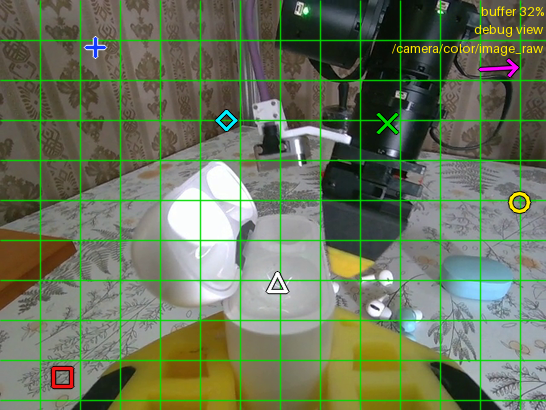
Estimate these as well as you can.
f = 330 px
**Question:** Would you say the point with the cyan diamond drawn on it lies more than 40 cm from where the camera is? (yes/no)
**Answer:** Yes.

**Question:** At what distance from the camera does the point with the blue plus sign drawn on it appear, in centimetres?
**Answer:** 52.8 cm.

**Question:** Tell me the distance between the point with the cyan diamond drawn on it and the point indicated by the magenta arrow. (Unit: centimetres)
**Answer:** 60.7 cm.

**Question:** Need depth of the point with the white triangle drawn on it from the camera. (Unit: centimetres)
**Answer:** 6.6 cm.

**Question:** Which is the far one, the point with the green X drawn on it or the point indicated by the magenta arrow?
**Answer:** The point indicated by the magenta arrow.

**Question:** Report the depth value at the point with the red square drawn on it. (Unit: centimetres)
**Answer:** 25.2 cm.

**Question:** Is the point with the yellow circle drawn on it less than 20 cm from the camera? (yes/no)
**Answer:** No.

